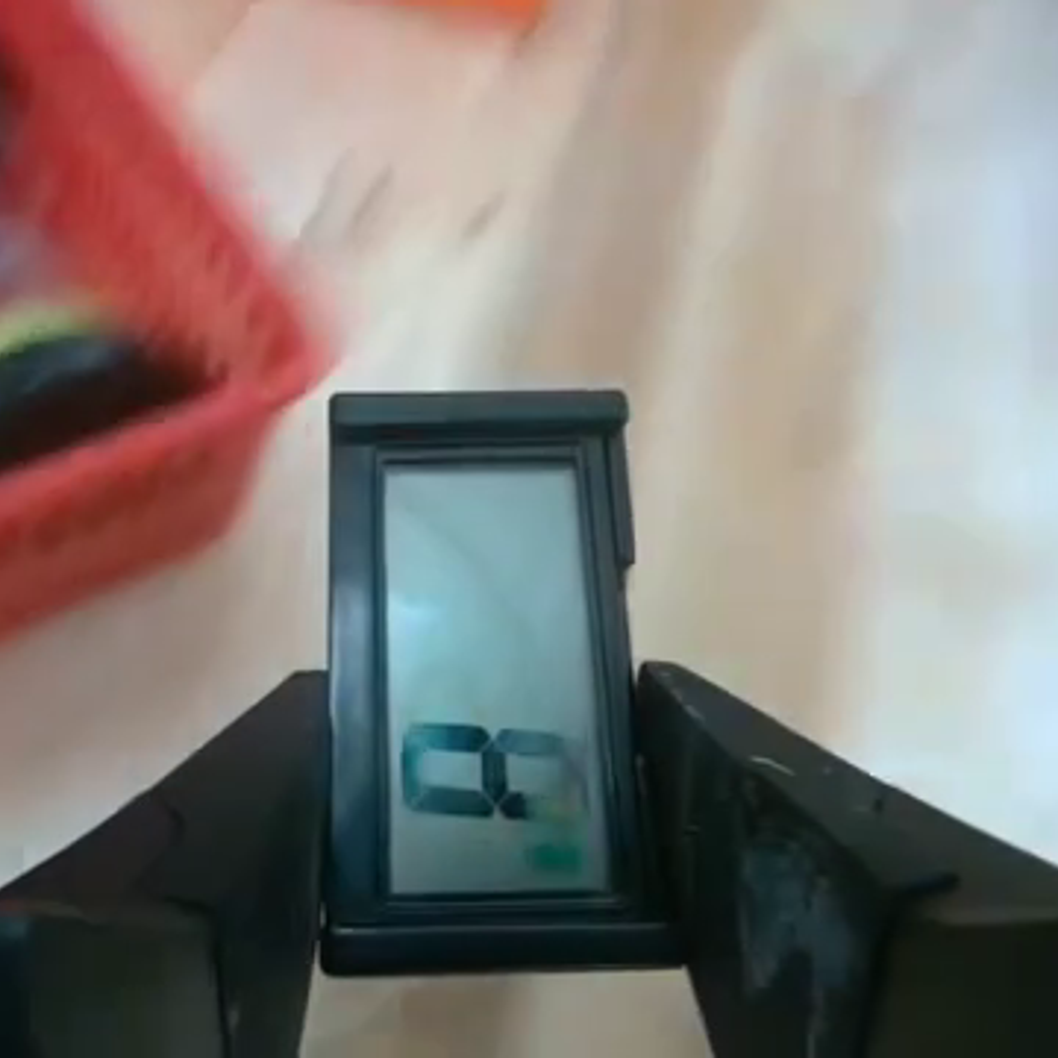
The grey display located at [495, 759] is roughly 0.8 inches across.
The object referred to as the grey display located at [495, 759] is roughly 1.7 inches long.
